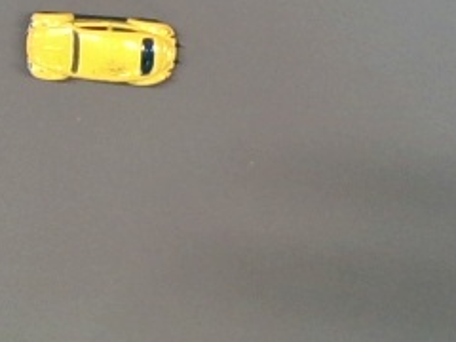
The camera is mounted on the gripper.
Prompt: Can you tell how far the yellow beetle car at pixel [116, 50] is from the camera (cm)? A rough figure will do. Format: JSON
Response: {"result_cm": 50}

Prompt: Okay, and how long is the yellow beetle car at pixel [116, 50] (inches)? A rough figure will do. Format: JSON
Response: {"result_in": 4}

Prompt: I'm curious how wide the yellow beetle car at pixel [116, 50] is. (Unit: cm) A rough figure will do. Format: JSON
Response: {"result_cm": 4}

